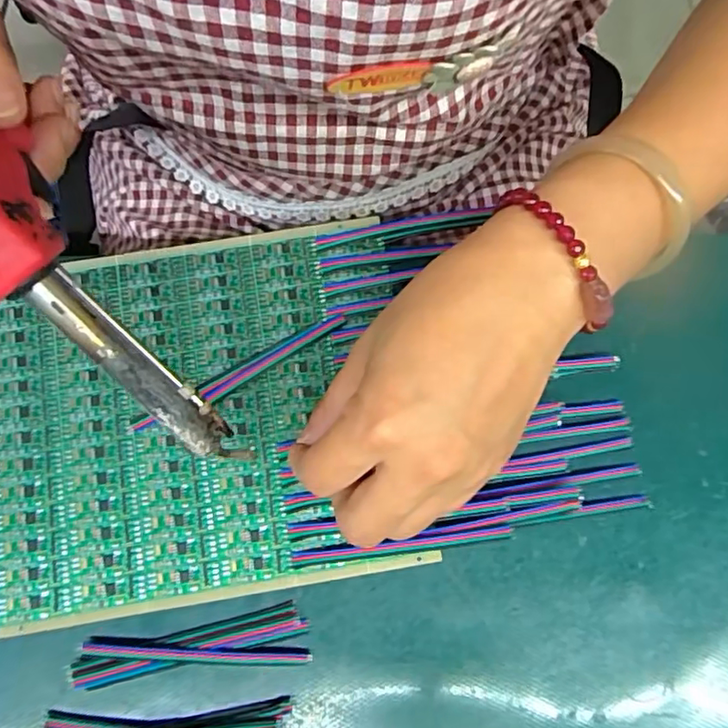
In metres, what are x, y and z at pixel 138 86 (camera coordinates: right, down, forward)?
(-0.106, -0.131, 0.266)

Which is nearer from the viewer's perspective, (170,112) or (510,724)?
(510,724)

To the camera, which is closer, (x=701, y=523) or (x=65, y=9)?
(x=65, y=9)

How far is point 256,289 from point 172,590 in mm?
142

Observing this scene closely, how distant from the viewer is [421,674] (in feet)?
0.79

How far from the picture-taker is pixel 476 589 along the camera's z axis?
0.25m

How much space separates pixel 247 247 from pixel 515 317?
0.14 meters

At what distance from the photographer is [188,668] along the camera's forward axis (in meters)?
0.24

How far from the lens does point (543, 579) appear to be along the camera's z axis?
0.822 ft

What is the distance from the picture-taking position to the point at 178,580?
0.25 metres

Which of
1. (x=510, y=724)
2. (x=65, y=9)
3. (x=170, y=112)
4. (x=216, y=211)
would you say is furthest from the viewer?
(x=216, y=211)

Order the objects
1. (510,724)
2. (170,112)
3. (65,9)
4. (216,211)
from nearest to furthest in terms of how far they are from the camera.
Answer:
(65,9) < (510,724) < (170,112) < (216,211)

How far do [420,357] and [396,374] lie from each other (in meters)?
0.01

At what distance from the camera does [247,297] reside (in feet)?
0.90

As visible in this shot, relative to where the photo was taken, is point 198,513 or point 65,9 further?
point 198,513

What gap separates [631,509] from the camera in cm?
25.7

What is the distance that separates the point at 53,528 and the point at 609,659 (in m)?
0.25

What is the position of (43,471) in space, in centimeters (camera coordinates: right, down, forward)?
(-14.6, 4.9, 25.7)

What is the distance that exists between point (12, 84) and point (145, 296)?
10.1cm

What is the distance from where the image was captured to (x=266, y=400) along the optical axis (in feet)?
0.87

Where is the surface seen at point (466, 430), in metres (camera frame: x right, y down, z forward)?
(0.035, 0.023, 0.190)

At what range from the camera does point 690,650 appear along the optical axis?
24.6cm

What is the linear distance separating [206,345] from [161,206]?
16.8 cm
